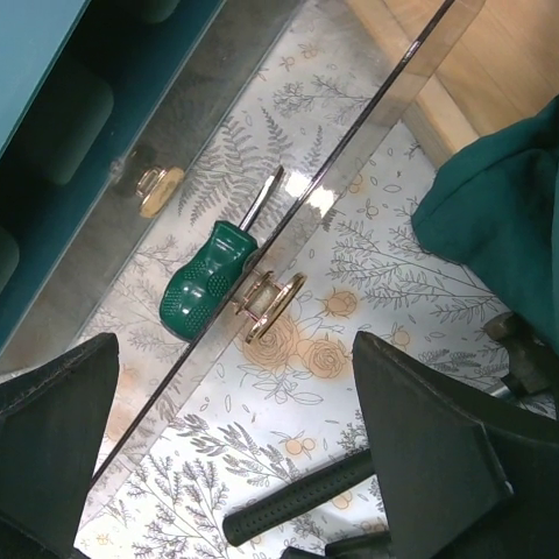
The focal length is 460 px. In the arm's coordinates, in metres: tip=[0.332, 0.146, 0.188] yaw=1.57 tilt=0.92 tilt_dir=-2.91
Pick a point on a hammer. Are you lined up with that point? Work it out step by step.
Hammer: pixel (537, 372)
Spot straight below the gripper: (265, 332)
Offset right in the image ≈ 0.134 m
Offset up in the image ≈ -0.029 m
Image right, in the arm's axes = (cos(yaw), sin(yaw)) = (cos(1.57), sin(1.57)) = (0.001, 1.000)
Image up, in the arm's axes = (-sin(yaw), cos(yaw)) = (-1.000, 0.001)
Move = offset right × image right + offset up × image up = 0.134 × (0.001, 1.000) + (-0.029) × (-1.000, 0.001) = (0.029, 0.134) m
Goal = tip + move = (0.332, 0.146) + (0.029, 0.134) = (0.361, 0.280) m
Length of the move = √(0.029² + 0.134²) = 0.137 m
Lined up (within 0.02 m)? 0.137 ≥ 0.02, so no
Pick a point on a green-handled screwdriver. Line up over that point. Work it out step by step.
Green-handled screwdriver: pixel (198, 285)
Spot straight below the gripper: (265, 332)
Offset right in the image ≈ -0.035 m
Offset up in the image ≈ 0.020 m
Image right, in the arm's axes = (cos(yaw), sin(yaw)) = (cos(1.57), sin(1.57)) = (0.001, 1.000)
Image up, in the arm's axes = (-sin(yaw), cos(yaw)) = (-1.000, 0.001)
Move = offset right × image right + offset up × image up = -0.035 × (0.001, 1.000) + 0.020 × (-1.000, 0.001) = (-0.020, -0.035) m
Goal = tip + move = (0.332, 0.146) + (-0.020, -0.035) = (0.312, 0.111) m
Length of the move = √((-0.020)² + (-0.035)²) = 0.040 m
Lined up before moving (within 0.02 m)? 0.040 ≥ 0.02, so no
